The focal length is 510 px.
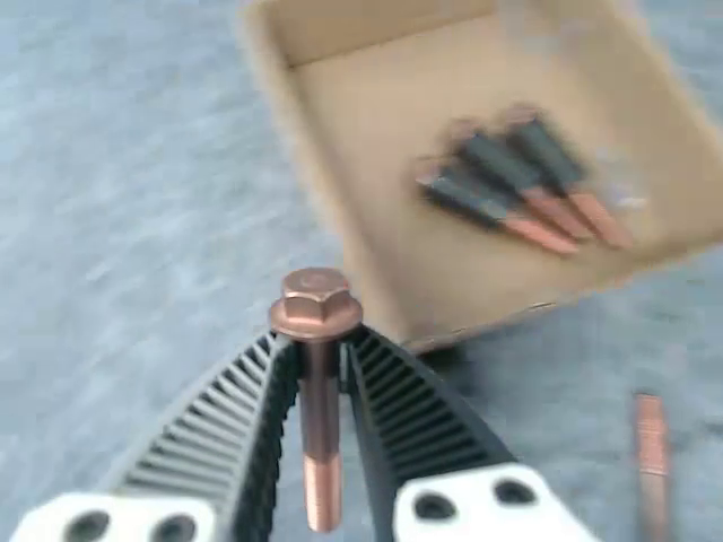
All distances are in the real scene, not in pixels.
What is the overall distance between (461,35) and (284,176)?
0.137 metres

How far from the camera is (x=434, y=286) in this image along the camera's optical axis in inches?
9.83

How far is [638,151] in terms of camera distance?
0.258 metres

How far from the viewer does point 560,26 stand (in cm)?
28.9

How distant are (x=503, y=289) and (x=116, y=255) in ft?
0.617

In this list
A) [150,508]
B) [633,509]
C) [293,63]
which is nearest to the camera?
[150,508]

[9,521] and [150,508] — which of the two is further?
[9,521]

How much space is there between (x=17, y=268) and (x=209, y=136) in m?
0.113

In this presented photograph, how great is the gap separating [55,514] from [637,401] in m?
0.222

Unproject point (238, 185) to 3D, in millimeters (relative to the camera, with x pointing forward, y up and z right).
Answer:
(263, 47, -63)

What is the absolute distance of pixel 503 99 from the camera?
0.284 metres

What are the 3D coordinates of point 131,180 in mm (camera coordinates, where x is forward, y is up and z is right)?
(260, 49, -116)

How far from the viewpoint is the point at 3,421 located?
227 mm

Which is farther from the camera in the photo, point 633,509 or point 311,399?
point 633,509

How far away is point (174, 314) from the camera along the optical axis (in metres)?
0.242

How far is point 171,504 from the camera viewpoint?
0.073m

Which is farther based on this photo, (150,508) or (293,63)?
(293,63)

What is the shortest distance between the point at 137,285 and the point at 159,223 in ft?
0.107

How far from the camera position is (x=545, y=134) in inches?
10.11

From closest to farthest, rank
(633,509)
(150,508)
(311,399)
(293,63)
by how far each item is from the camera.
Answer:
1. (150,508)
2. (311,399)
3. (633,509)
4. (293,63)

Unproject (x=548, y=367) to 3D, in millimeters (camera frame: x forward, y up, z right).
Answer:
(226, -40, 83)

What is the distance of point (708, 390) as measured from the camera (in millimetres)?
222

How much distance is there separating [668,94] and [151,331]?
26.6 cm
